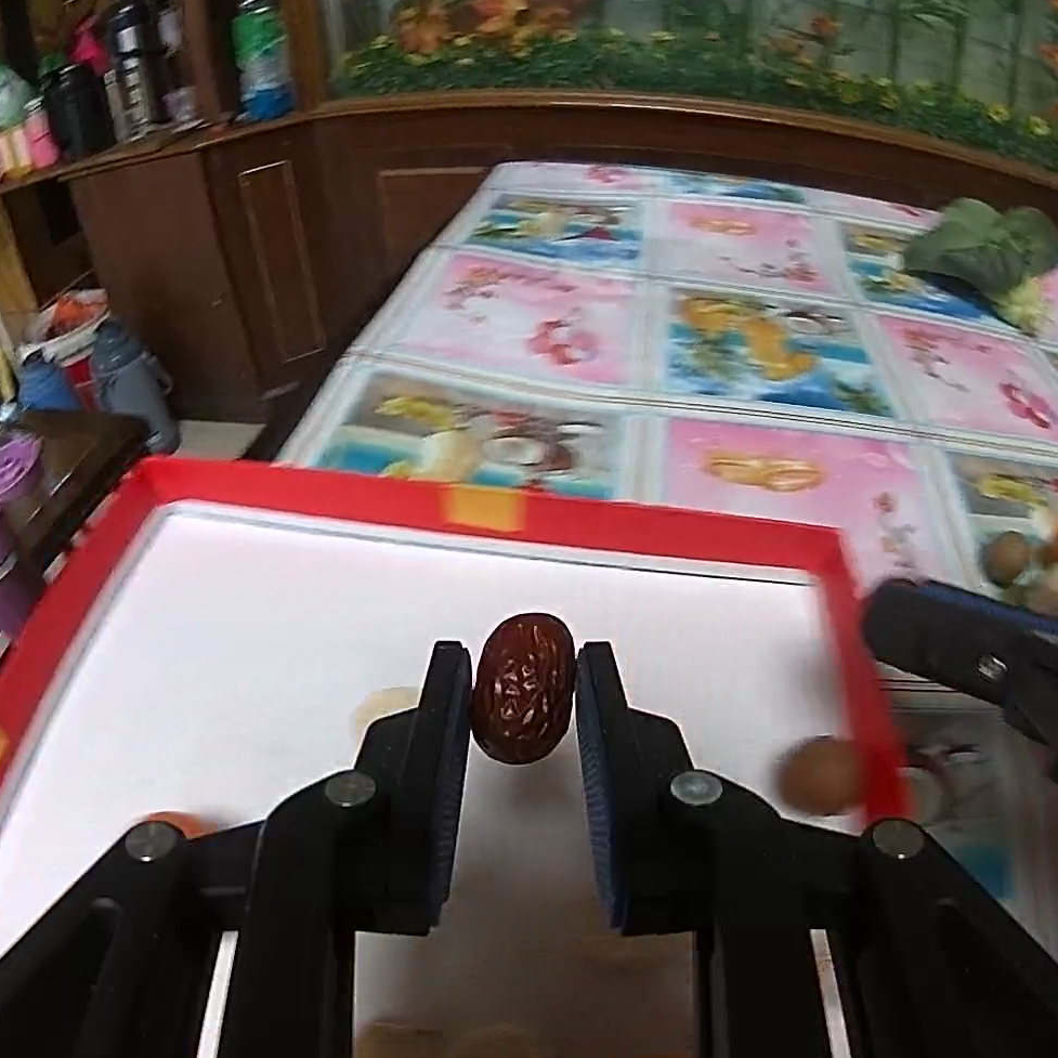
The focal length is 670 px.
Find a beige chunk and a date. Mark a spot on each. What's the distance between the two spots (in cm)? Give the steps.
Beige chunk: pixel (394, 1057), depth ≈ 10.4 cm
Date: pixel (526, 671), depth ≈ 11.4 cm
Offset across the image ≈ 9.6 cm
Depth offset = 11.4 − 10.4 = 1.0 cm
Straight-line distance = √(offset across the image² + depth offset²) = √(9.6² + 1.0²) = 9.7 cm
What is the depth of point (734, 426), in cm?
30.7
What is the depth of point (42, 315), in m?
1.453
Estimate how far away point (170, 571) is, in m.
0.224
